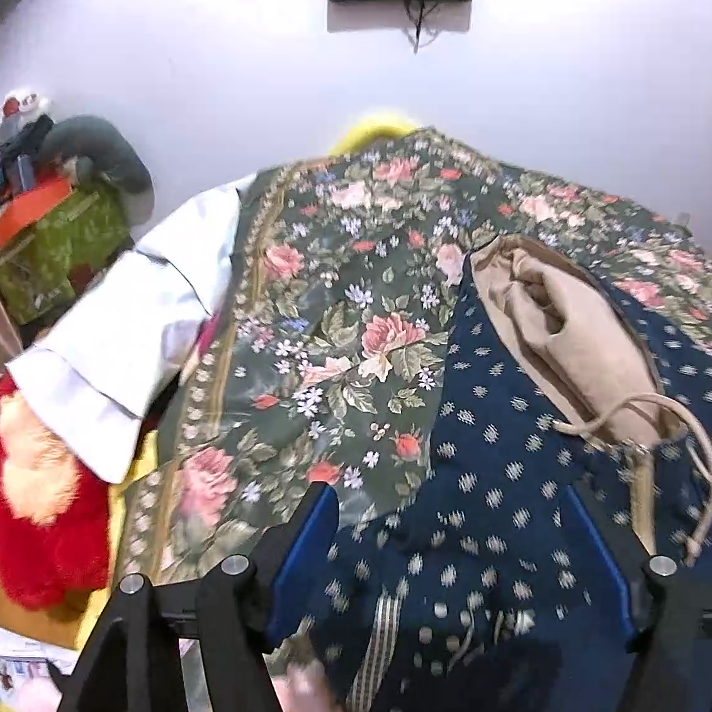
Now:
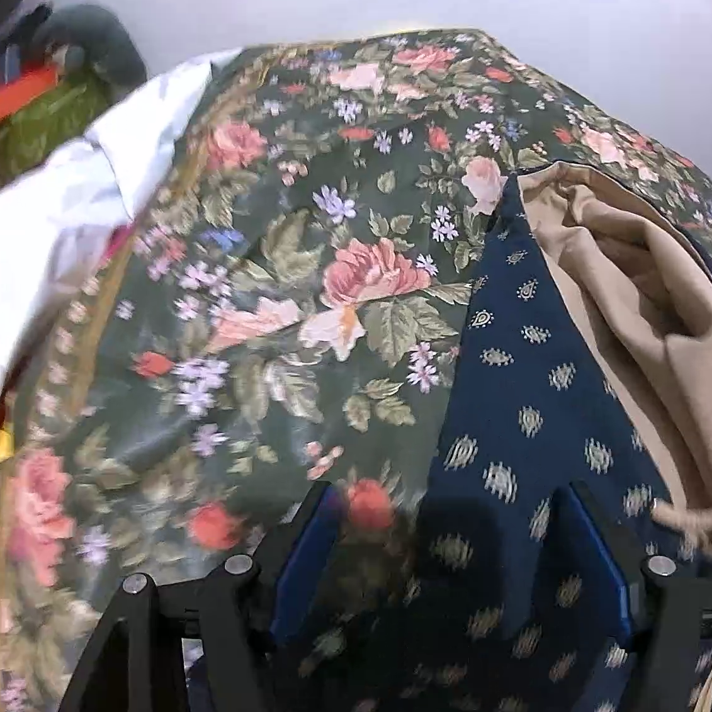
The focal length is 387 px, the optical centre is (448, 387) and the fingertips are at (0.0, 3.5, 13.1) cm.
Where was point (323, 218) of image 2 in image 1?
[354, 305]
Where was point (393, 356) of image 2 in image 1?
[409, 376]
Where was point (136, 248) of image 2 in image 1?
[238, 334]
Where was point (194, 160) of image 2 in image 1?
[256, 273]
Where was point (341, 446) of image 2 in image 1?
[389, 423]
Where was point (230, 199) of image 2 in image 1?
[292, 299]
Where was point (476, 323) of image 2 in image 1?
[451, 351]
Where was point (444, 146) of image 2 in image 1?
[420, 243]
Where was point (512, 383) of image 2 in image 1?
[471, 376]
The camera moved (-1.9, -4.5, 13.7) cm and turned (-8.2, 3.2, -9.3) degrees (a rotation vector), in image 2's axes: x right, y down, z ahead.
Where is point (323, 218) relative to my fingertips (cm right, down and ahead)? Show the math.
Same point in image 1: (354, 305)
Lens distortion: too large to triangulate
Estimated depth ≈ 20.6 cm
Right of the camera ≈ -7.4 cm
Down from the camera ≈ -10.1 cm
From the fingertips = (right, down, depth) − fingertips = (-7.4, -10.1, 20.6) − (0.0, 3.5, 13.1) = (-7.4, -13.6, 7.5) cm
Between the fingers? no
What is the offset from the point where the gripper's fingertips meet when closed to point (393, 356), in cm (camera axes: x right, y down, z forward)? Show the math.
Same point in image 1: (409, 376)
Lens distortion: small
With the camera's turn undone = (409, 376) rotated by (8.2, -3.2, 9.3) degrees = (393, 312)
Parallax in y = 312 − 356 = -44 px
Pixels from centre = 312 − 387 = -75 px
Depth = (focal length × move down − pixels from centre × move ahead) ÷ parallax = (387 × (-4.5) − (-75) × 13.7) ÷ (-44) = (-1741.5 − (-1027.5)) ÷ (-44) = -714 ÷ (-44) = 16.2 cm
Right of the camera = (x − centre x) × depth ÷ focal length = (393 − 448) × 16.2 ÷ 387 = -2.3 cm
Down from the camera = (y − centre y) × depth ÷ focal length = (356 − 387) × 16.2 ÷ 387 = -1.3 cm
From the fingertips = (right, down, depth) − fingertips = (-2.3, -1.3, 16.2) − (0.0, 3.5, 13.1) = (-2.3, -4.8, 3.1) cm
Between the fingers? no
